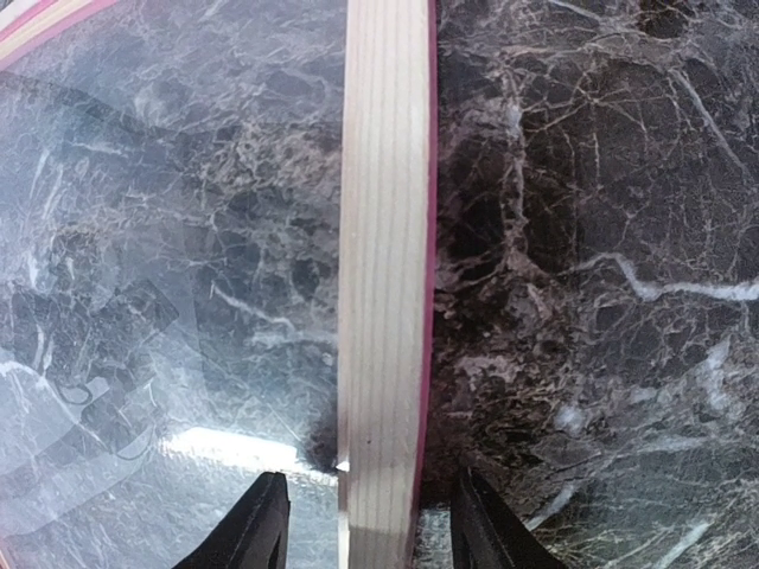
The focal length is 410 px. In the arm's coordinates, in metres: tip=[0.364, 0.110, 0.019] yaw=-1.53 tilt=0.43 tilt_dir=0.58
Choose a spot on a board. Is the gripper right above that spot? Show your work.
Board: pixel (391, 89)
Where the gripper would land: (370, 491)
Error right in the picture ~ 0.009 m
Error up in the picture ~ 0.090 m
Picture right, in the arm's axes = (cos(yaw), sin(yaw)) = (cos(-1.53), sin(-1.53)) = (0.041, -0.999)
Picture up, in the arm's axes = (-sin(yaw), cos(yaw)) = (0.999, 0.041)
Move = error right * picture right + error up * picture up = 0.009 * (0.041, -0.999) + 0.090 * (0.999, 0.041) = (0.090, -0.005) m
Goal = tip + move = (0.364, 0.110) + (0.090, -0.005) = (0.454, 0.105) m
Distance to move = sqrt(0.090**2 + (-0.005)**2) = 0.090 m
Lined up (within 0.02 m)? 0.090 >= 0.02, so no
